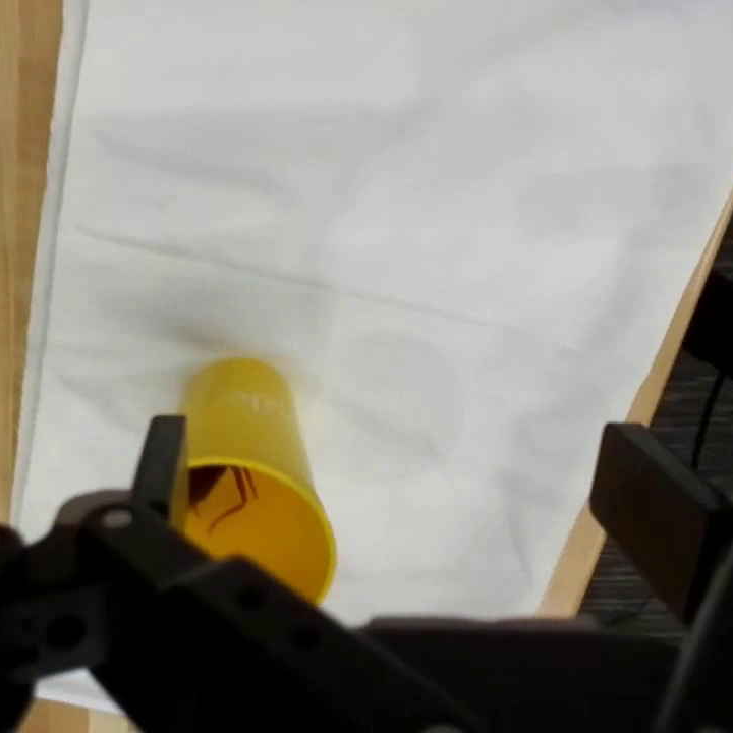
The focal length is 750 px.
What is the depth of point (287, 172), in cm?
34.9
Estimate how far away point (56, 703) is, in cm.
48.2
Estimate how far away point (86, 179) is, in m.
0.353
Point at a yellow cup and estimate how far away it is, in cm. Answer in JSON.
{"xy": [251, 446], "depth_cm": 28.9}
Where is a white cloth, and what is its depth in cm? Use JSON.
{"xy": [387, 194], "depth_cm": 35.2}
